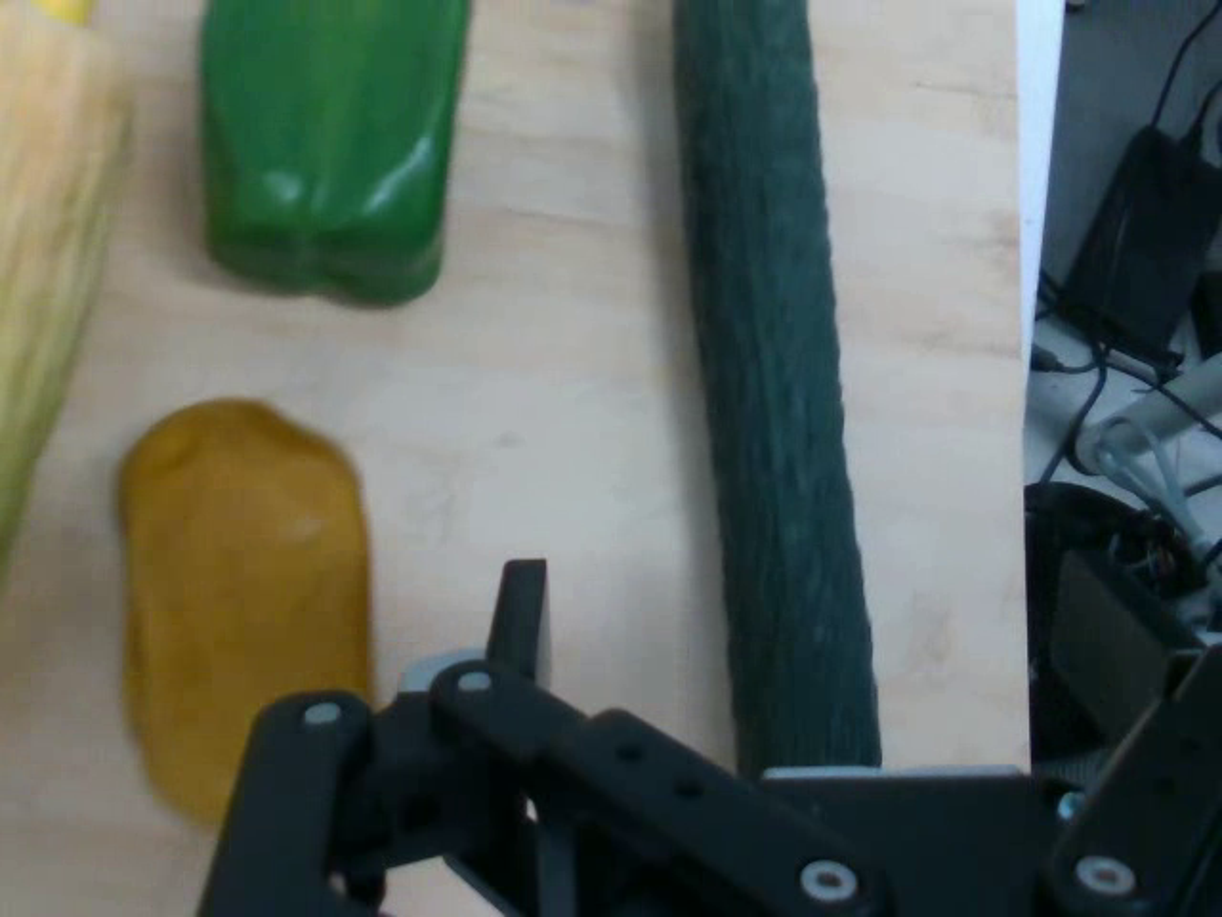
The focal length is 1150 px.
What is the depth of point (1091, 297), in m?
1.121
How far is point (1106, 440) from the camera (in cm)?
98.5
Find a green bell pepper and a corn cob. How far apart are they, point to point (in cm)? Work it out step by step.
Green bell pepper: pixel (329, 94), depth ≈ 26.8 cm
Corn cob: pixel (65, 94), depth ≈ 27.3 cm
Difference in the image plane ≈ 6.3 cm
Depth difference = 27.3 - 26.8 = 0.5 cm
Total distance = sqrt(difference in the image plane^2 + depth difference^2) = sqrt(6.3^2 + 0.5^2) = 6.3 cm
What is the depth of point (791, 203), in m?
0.309
